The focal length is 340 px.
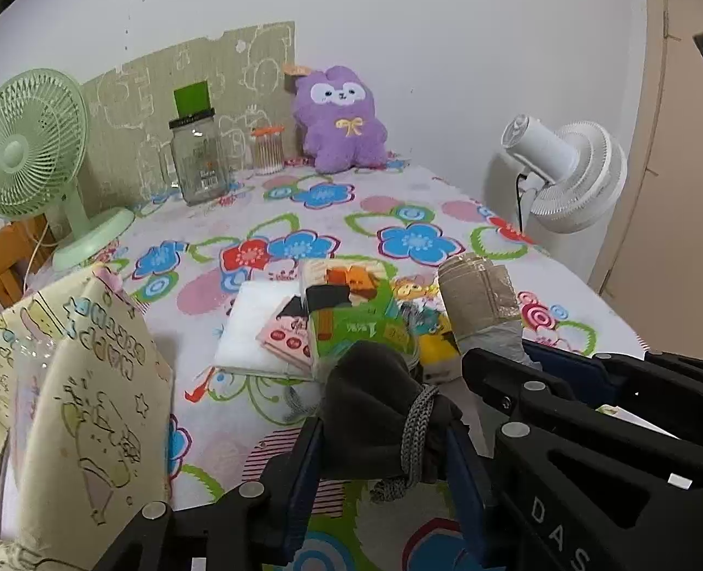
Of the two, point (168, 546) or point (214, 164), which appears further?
point (214, 164)

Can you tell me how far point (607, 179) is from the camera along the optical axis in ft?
1.60

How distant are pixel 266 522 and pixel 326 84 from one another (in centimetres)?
58.2

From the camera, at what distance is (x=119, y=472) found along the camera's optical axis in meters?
0.10

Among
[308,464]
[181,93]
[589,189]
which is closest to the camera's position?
[308,464]

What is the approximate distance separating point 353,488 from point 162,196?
1.969ft

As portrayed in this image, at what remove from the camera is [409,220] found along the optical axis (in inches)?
13.95

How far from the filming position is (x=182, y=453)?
0.513 ft

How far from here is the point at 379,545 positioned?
4.50 inches

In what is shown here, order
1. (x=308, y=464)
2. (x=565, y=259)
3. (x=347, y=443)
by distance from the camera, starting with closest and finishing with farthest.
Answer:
(x=308, y=464)
(x=347, y=443)
(x=565, y=259)

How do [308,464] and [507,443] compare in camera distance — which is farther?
[308,464]

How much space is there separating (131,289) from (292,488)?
12.62 inches

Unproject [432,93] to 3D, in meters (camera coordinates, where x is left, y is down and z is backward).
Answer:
(-0.155, -0.413, -0.611)

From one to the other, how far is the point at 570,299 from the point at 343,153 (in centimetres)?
38.2

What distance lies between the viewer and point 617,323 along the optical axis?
211 millimetres

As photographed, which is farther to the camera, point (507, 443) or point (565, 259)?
point (565, 259)

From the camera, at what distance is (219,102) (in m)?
0.51

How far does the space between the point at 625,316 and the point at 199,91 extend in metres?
1.37

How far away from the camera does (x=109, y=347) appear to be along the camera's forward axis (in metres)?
0.13

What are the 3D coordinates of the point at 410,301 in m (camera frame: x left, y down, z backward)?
(-0.036, 0.009, -0.200)

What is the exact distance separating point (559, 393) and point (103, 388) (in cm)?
17.4

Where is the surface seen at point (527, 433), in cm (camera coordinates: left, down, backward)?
(-4.0, 3.3, -6.4)

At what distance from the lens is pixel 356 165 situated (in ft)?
1.71
